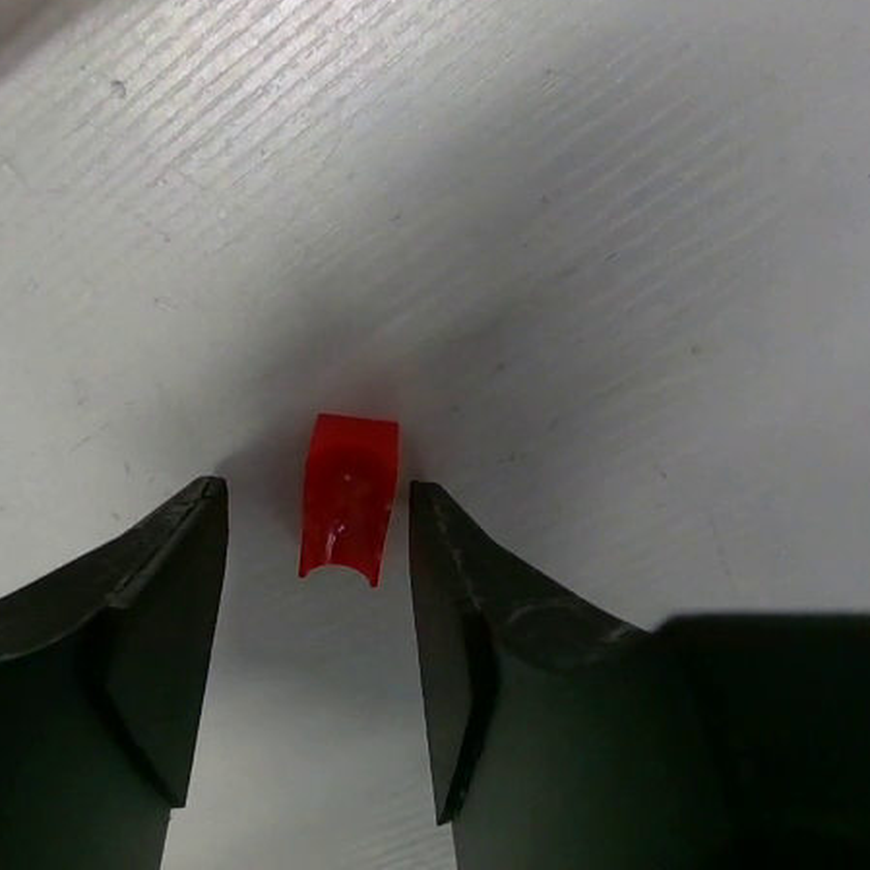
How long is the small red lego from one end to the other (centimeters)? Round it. Around 3 cm long.
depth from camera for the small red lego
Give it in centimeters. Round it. The depth is 14 cm.
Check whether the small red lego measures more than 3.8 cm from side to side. No
